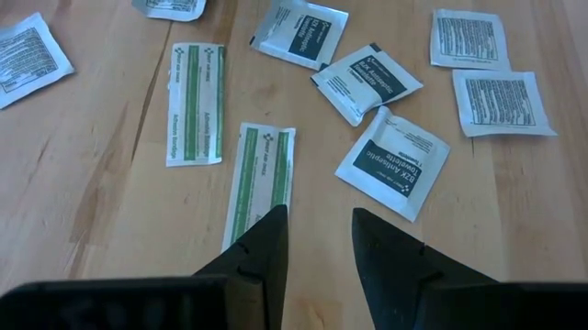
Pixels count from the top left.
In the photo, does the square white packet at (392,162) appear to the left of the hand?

No

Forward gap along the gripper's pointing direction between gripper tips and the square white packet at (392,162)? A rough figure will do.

0.07 m

